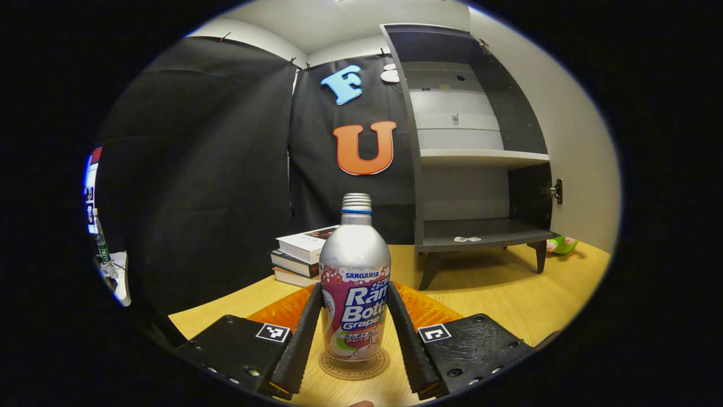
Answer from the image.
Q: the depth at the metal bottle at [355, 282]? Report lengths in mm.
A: Seen from the camera, the metal bottle at [355, 282] lies at a depth of 109 mm.
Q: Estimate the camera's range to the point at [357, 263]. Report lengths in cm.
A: The point at [357, 263] sits 11.1 cm from the camera.
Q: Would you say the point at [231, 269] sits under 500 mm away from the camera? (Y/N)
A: N
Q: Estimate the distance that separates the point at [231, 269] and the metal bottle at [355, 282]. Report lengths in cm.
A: The real-world distance between the point at [231, 269] and the metal bottle at [355, 282] is approximately 82.1 cm.
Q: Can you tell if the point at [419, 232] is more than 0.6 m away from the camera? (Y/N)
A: N
